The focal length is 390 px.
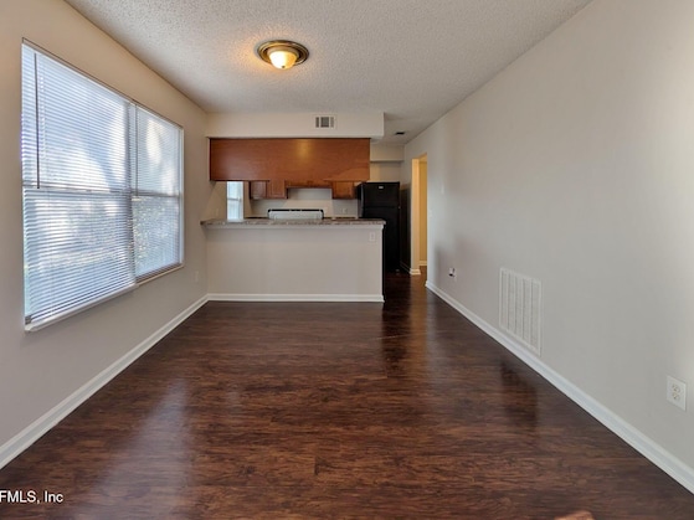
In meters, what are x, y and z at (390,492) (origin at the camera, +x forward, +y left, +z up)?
(1.61, -0.17, -0.94)

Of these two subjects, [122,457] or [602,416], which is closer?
[122,457]

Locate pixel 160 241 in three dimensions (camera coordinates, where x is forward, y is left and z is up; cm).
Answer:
(347, 169, 17)

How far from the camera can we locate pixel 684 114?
67.6 inches

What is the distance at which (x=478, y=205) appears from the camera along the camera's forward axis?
155 inches

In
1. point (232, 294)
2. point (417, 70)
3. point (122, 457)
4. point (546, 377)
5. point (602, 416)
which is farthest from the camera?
point (232, 294)

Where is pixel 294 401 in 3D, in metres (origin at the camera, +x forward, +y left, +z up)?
(2.35, 0.32, -0.85)

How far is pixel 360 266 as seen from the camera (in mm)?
5054

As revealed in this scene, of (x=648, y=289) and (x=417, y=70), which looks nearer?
(x=648, y=289)

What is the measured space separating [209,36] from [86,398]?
2441 mm

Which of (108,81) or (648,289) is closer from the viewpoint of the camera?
(648,289)

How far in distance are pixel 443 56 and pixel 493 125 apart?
2.78 feet

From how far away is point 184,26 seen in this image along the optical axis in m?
2.44

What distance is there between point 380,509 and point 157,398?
1.53m

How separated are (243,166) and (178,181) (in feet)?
3.67

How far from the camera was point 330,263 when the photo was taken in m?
5.03

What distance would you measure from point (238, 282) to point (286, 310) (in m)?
0.89

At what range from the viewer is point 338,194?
7.34 metres

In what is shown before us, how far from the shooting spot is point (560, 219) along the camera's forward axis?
257 cm

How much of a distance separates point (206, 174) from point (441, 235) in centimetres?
309

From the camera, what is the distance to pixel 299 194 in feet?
24.5

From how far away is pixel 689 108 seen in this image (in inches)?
66.7

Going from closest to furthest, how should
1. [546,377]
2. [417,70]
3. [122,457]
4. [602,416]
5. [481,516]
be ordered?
[481,516] < [122,457] < [602,416] < [546,377] < [417,70]
